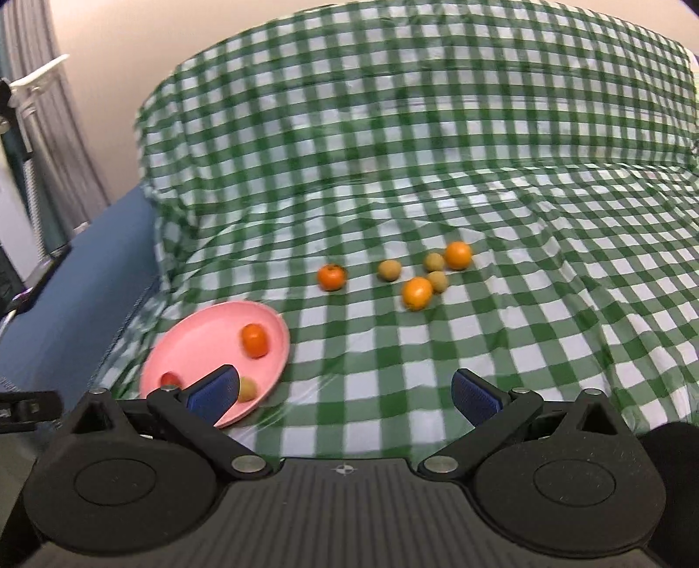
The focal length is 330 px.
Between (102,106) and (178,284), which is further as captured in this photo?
(102,106)

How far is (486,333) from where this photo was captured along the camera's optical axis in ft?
1.090

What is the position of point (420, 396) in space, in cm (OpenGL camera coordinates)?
(7.0, -9.7, -29.1)

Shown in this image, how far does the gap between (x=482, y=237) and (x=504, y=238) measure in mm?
36

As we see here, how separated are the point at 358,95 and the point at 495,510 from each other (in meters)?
0.695

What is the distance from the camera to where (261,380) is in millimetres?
341

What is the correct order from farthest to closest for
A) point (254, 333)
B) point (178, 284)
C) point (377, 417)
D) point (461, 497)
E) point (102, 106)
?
point (102, 106), point (178, 284), point (254, 333), point (377, 417), point (461, 497)

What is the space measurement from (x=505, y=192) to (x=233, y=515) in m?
0.646

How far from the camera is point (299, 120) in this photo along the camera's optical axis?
1.977 feet

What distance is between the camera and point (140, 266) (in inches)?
18.82

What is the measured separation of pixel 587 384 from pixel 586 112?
685 mm

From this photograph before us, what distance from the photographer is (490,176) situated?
0.600 m

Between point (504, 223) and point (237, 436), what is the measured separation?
48.6 cm

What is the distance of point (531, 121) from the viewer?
57.7 cm

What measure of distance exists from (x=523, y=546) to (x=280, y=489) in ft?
0.139

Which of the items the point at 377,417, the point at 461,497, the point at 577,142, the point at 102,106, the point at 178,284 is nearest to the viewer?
the point at 461,497

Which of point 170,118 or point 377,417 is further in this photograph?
point 170,118

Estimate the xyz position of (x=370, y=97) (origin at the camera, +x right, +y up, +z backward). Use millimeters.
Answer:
(51, 399, -583)

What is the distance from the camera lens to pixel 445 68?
545 millimetres

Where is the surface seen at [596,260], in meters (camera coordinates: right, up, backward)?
(0.366, 0.047, -0.371)

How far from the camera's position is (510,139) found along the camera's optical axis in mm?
605

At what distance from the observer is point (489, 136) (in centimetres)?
60.8

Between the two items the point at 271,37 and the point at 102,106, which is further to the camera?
the point at 102,106
